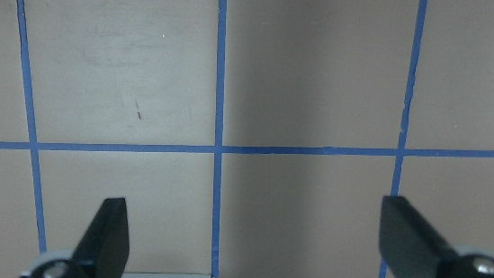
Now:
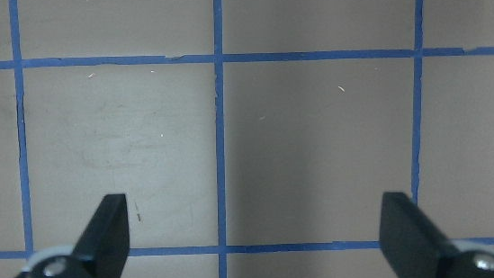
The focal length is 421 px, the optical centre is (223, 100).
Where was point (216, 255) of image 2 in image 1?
[212, 154]
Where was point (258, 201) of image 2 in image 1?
[255, 105]
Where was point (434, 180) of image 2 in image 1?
[428, 93]
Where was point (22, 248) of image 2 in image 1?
[26, 140]
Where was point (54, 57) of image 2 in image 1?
out of view
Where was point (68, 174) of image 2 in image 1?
[70, 70]
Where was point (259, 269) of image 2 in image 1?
[252, 169]
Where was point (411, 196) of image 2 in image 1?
[404, 108]
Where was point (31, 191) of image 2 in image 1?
[34, 85]
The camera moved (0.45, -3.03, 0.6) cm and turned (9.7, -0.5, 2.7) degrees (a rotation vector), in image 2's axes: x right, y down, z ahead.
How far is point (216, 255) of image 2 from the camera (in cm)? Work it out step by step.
Same point in image 1: (212, 154)
Lens distortion: small
With the camera's turn undone = (212, 154) rotated by (-9.7, 0.5, -2.7) degrees = (220, 229)
Parallax in y = 229 - 255 = -26 px
Pixels from centre = 229 - 100 = 129 px
Depth = (focal length × move down - pixels from centre × move ahead) / parallax = (421 × (-3.03) - 129 × 0.6) / (-26) = (-1275.63 - 77.4) / (-26) = -1353.03 / (-26) = 52.0 cm
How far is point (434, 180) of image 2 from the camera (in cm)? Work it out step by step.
Same point in image 1: (428, 93)
Lens distortion: small
With the camera's turn undone = (428, 93) rotated by (-9.7, 0.5, -2.7) degrees = (436, 155)
Parallax in y = 155 - 180 = -25 px
Pixels from centre = 155 - 100 = 55 px
Depth = (focal length × move down - pixels from centre × move ahead) / parallax = (421 × (-3.03) - 55 × 0.6) / (-25) = (-1275.63 - 33) / (-25) = -1308.63 / (-25) = 52.3 cm
